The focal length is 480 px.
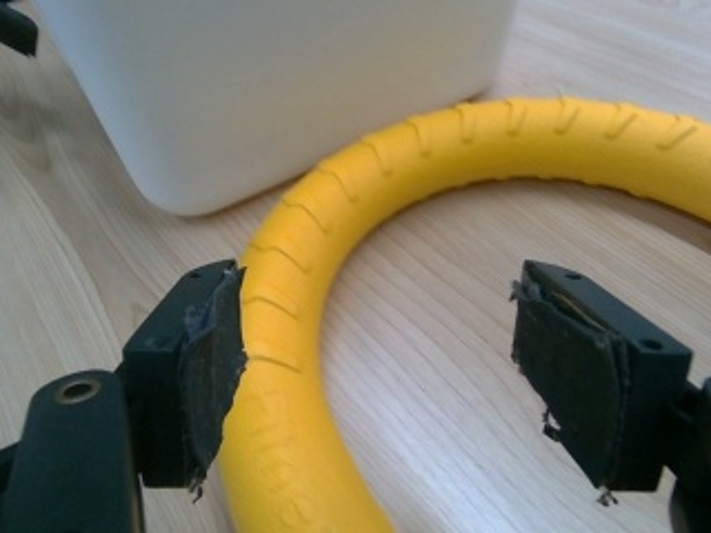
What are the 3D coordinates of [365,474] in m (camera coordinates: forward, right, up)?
(0.181, 0.004, -0.078)

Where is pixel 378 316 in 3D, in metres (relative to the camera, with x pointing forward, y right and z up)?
(0.223, 0.010, -0.023)

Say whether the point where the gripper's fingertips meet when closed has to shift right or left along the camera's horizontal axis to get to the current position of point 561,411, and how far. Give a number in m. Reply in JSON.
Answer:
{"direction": "right", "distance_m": 0.031}

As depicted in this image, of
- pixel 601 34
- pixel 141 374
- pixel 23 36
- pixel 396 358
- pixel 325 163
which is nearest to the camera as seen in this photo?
pixel 141 374

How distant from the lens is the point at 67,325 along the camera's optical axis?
8.95 inches

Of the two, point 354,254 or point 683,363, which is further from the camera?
point 354,254

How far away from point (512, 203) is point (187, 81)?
172 millimetres

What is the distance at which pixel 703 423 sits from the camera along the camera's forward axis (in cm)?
6.3

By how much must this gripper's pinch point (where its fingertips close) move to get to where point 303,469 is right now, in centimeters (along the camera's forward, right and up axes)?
(3.0, -2.0, -5.4)

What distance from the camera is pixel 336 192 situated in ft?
0.715

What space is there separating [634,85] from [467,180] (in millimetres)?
162

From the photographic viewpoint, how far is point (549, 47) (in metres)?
0.358

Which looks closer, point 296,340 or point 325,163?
point 296,340

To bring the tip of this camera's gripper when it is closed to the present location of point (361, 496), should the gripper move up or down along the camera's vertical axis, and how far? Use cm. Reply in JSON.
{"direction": "down", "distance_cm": 6.3}

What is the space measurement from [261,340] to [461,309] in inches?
3.85

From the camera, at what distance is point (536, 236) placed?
0.247 meters

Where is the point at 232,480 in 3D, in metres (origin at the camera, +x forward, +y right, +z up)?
(0.145, -0.038, -0.065)

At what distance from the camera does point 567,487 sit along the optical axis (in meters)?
0.175

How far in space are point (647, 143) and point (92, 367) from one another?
0.905 feet

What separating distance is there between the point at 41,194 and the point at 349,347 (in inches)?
8.63

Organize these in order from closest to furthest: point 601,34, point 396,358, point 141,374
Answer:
point 141,374, point 396,358, point 601,34

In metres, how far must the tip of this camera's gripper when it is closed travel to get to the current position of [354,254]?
0.133

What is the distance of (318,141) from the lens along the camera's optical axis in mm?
260

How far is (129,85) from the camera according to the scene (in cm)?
19.1

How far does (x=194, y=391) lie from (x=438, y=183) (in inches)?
7.78

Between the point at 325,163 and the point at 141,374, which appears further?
the point at 325,163

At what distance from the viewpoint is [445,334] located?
215 mm
